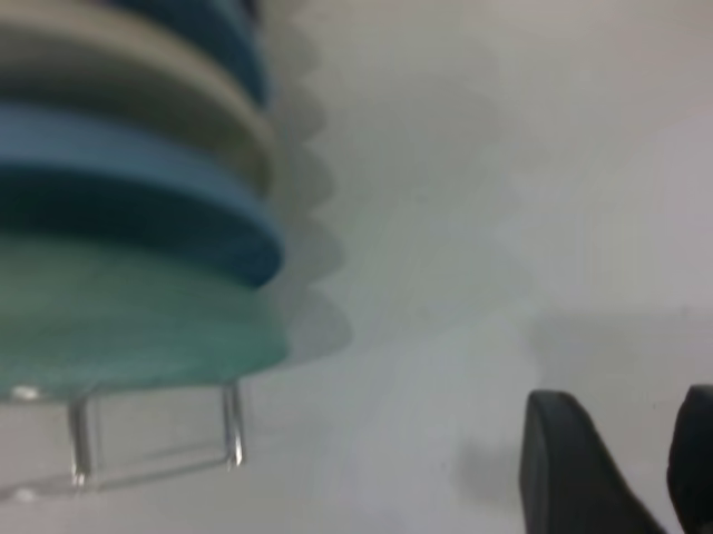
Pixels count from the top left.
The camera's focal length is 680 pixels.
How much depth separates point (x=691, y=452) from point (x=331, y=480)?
approximately 21.3 cm
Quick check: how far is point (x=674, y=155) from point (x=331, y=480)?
approximately 23.0 cm
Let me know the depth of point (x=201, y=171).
approximately 21.5 cm
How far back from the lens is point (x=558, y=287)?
approximately 32.9 cm
